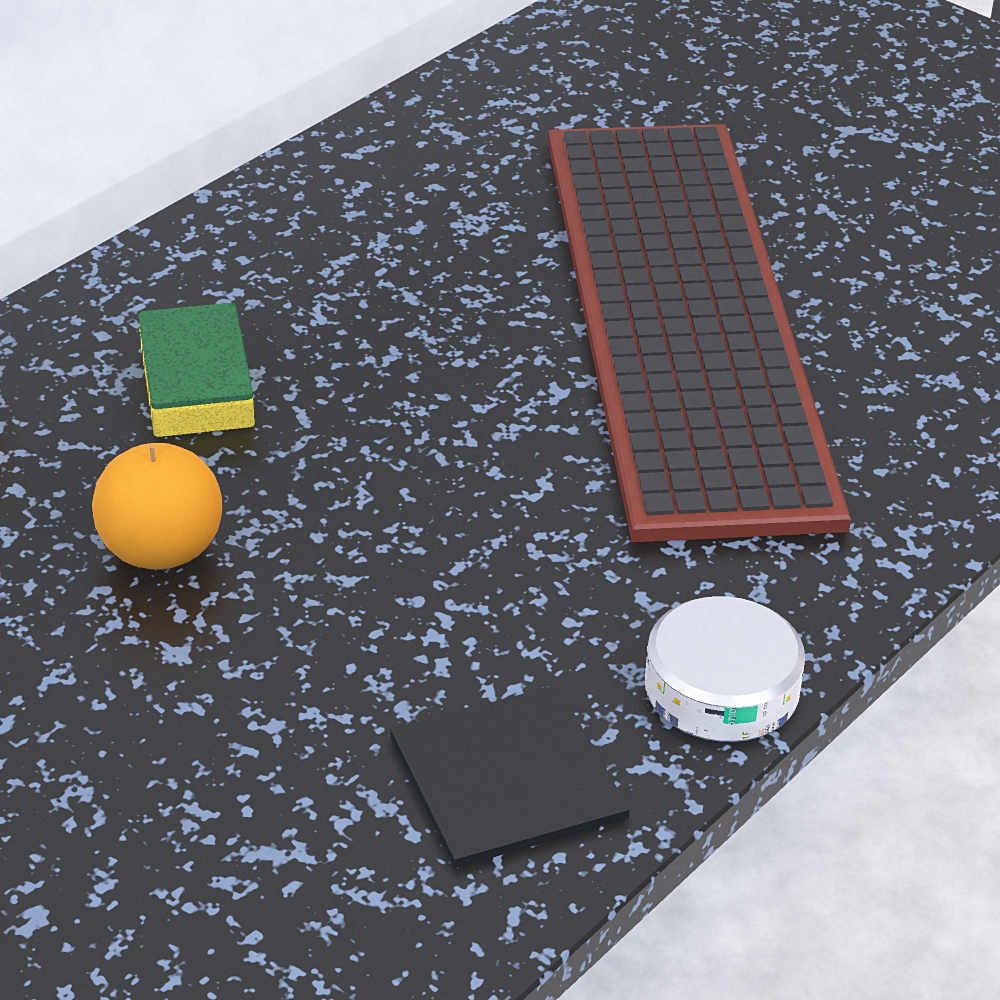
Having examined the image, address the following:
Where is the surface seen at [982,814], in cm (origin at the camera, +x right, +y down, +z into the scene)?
(47.2, 30.8, 234.9)

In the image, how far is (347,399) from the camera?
59.30 inches

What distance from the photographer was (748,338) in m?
1.537

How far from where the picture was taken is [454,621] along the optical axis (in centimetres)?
135.6

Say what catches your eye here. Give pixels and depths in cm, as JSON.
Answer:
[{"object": "sponge", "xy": [196, 369], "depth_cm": 147.9}, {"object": "keyboard", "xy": [691, 339], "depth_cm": 153.4}]

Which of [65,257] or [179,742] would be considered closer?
[179,742]

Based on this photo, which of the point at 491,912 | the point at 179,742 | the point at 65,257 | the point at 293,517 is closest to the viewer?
the point at 491,912

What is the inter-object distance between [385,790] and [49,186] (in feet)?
2.370

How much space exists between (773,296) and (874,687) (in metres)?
0.334

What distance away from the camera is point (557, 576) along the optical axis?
4.551ft

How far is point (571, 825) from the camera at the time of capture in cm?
123.4

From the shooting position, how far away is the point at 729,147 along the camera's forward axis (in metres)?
1.713

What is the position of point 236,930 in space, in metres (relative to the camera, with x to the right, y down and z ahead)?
(-0.130, 0.213, 1.186)

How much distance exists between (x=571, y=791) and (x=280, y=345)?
427 mm

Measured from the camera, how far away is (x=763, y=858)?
2299 millimetres

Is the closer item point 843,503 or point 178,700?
point 178,700

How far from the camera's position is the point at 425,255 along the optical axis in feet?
5.337

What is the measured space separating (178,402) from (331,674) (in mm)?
230
